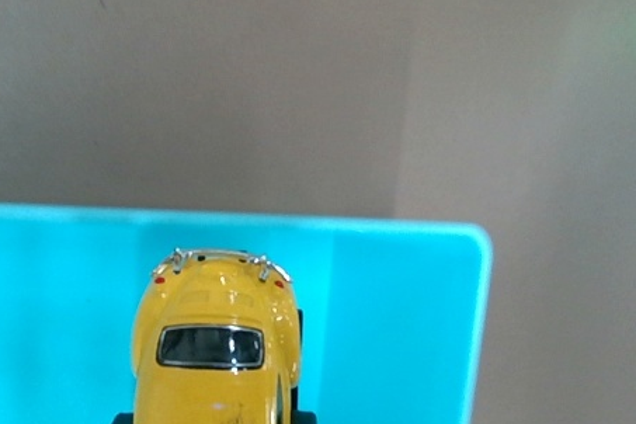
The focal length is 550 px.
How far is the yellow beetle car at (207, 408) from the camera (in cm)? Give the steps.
Real size ≈ 3.7 cm
Edge pixels: (135, 408), (289, 409)
Apparent size = √((289 - 135)² + (409 - 408)²) = 154 px
Depth = focal length · real size / apparent size = 550 · 3.7 / 154 = 13.2 cm
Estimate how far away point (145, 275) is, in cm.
25.8
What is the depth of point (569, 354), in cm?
40.4
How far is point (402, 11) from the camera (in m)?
0.30
